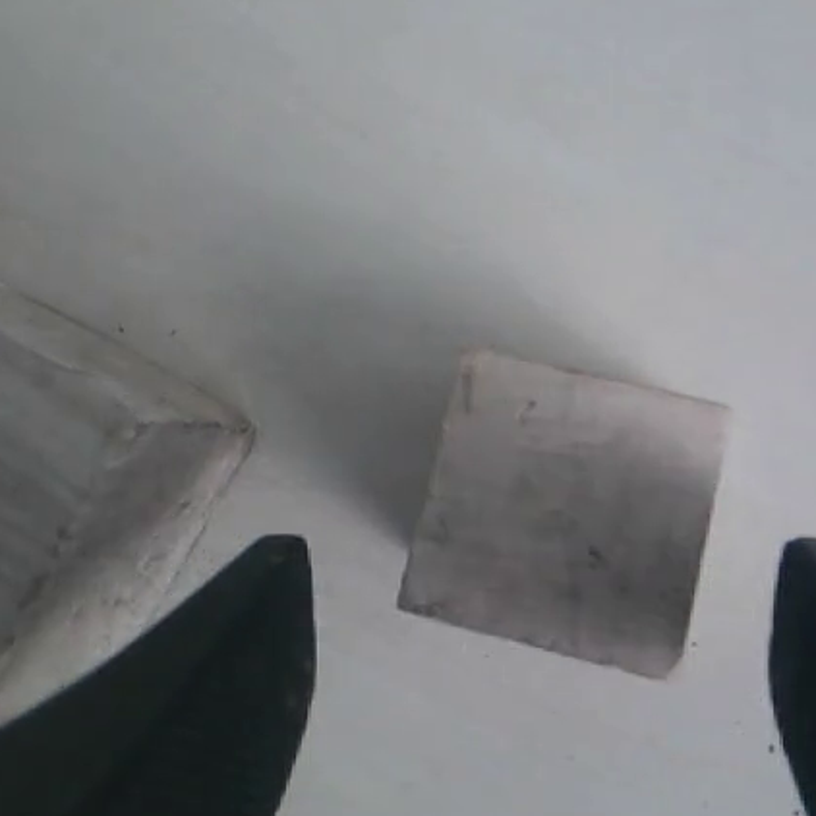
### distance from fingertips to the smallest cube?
16 millimetres.

